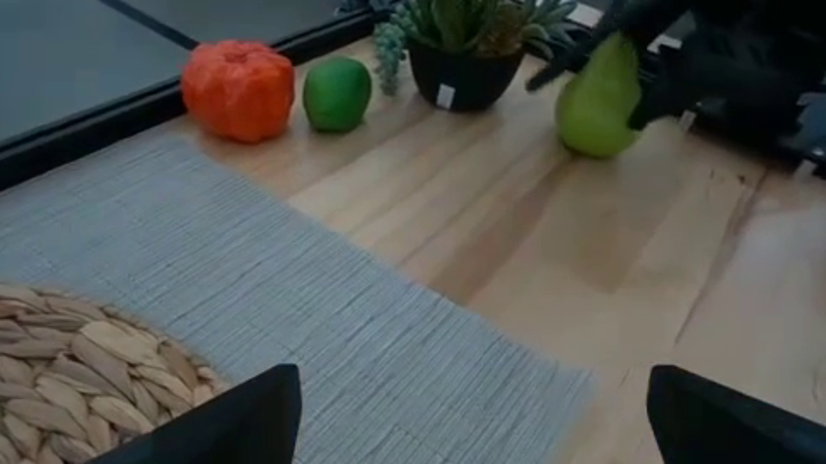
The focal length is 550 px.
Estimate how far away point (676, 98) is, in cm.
38.0
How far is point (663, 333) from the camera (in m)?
0.335
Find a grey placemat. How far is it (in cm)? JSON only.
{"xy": [142, 231], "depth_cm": 33.7}
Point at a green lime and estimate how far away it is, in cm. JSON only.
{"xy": [338, 79], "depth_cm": 41.0}
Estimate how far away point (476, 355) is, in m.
0.306
